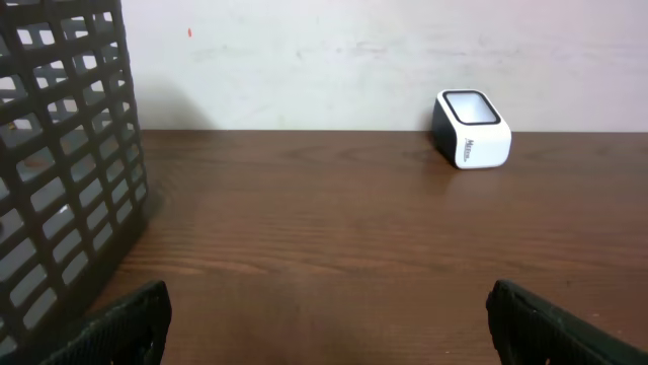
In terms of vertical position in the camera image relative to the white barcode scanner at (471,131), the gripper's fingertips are further down.
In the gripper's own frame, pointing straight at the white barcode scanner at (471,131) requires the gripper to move down.
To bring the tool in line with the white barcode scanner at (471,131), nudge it right.
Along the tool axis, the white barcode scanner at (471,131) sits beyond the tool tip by 15.3 in.
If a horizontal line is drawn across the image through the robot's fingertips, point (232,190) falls above it.
